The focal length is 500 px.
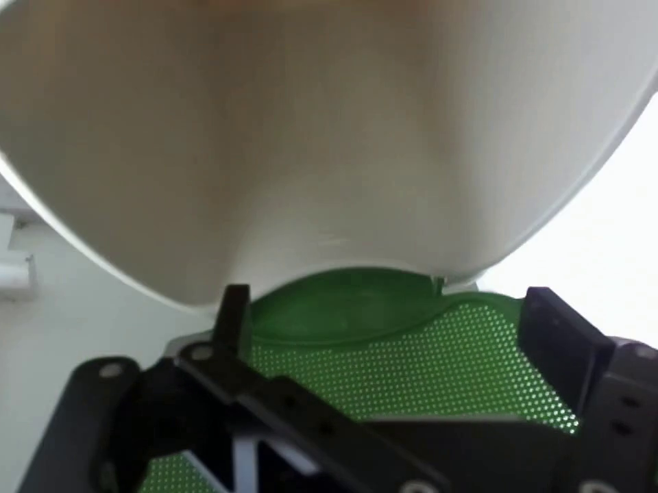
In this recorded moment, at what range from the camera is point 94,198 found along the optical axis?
8.86 inches

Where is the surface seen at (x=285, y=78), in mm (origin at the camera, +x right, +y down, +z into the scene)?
(-29, -110, 327)

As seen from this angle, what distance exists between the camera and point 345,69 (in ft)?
1.07

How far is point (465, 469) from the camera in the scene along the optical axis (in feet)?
0.29

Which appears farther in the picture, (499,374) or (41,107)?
(499,374)

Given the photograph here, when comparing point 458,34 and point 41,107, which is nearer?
point 41,107

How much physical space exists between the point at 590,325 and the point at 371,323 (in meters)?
0.16

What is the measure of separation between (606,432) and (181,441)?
0.09 meters

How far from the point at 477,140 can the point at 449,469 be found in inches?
9.07

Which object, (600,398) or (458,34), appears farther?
(458,34)

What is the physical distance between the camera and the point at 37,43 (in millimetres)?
193

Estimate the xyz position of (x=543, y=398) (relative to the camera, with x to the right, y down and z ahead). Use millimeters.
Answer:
(111, 79, 271)

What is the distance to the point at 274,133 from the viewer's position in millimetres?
320

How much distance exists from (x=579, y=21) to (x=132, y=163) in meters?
0.22

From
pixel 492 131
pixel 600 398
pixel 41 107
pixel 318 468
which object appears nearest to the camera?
pixel 318 468

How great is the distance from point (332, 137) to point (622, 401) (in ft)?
0.81

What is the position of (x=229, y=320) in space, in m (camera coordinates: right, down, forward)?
(-0.027, 0.020, 0.132)

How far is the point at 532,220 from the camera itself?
26.3cm

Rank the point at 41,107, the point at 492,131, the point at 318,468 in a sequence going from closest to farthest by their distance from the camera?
the point at 318,468
the point at 41,107
the point at 492,131

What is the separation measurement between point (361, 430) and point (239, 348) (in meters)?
0.05

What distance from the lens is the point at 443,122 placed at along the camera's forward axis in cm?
29.9

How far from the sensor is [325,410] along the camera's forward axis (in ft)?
0.30

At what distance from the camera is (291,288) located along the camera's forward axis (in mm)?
292
